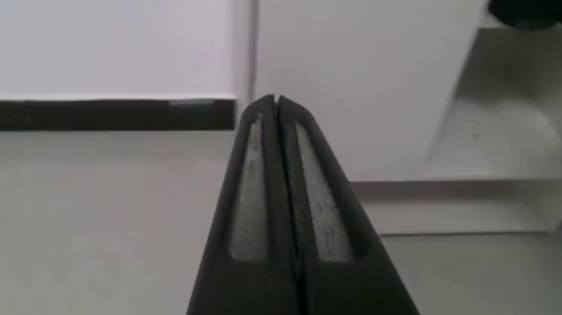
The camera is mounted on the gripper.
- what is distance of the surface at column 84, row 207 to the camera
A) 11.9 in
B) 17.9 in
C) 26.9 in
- C) 26.9 in
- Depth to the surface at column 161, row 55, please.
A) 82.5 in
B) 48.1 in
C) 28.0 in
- C) 28.0 in
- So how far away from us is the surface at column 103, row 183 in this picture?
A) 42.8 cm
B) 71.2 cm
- B) 71.2 cm
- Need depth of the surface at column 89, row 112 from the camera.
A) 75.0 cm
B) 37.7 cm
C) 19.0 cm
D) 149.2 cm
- A) 75.0 cm
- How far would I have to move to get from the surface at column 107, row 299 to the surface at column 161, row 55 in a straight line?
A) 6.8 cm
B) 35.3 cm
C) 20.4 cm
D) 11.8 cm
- B) 35.3 cm
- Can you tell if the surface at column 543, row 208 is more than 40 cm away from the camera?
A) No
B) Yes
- B) Yes
